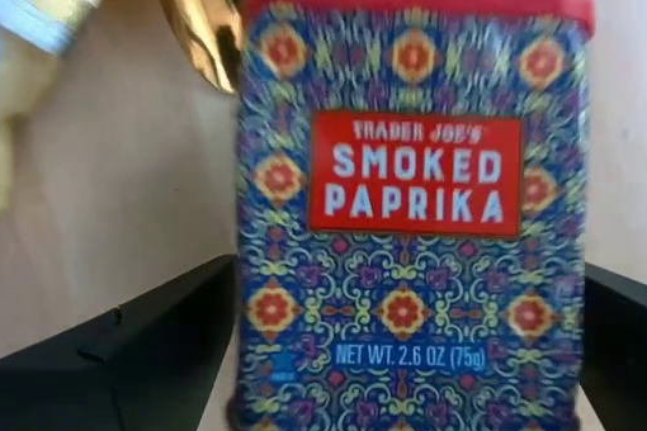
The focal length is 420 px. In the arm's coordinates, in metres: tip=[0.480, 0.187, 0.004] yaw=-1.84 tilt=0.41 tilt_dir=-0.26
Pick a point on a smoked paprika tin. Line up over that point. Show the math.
Smoked paprika tin: pixel (411, 197)
Where the gripper would land: (400, 275)
Error right in the picture ≈ -0.002 m
Error up in the picture ≈ 0.018 m
Picture right, in the arm's axes = (cos(yaw), sin(yaw)) = (cos(-1.84), sin(-1.84)) = (-0.266, -0.964)
Picture up, in the arm's axes = (-sin(yaw), cos(yaw)) = (0.964, -0.266)
Move = error right × picture right + error up × picture up = -0.002 × (-0.266, -0.964) + 0.018 × (0.964, -0.266) = (0.018, -0.003) m
Target = tip + move = (0.480, 0.187) + (0.018, -0.003) = (0.498, 0.184) m
Distance to move = √(0.018² + (-0.003)²) = 0.018 m
Lined up before moving (within 0.02 m)? 0.018 < 0.02, so yes
